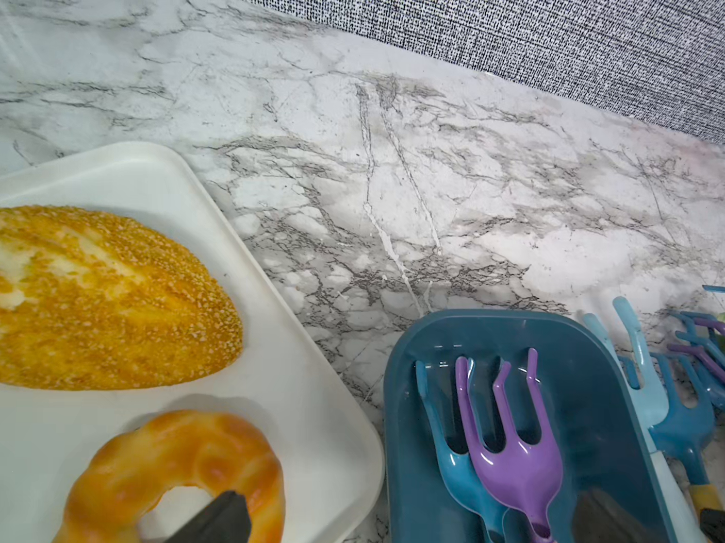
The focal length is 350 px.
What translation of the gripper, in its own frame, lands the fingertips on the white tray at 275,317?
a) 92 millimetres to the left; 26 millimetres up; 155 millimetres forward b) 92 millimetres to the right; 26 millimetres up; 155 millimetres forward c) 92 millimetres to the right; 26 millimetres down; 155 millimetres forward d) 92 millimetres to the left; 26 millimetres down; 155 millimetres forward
d) 92 millimetres to the left; 26 millimetres down; 155 millimetres forward

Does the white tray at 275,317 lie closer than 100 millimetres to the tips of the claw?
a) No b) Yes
a) No

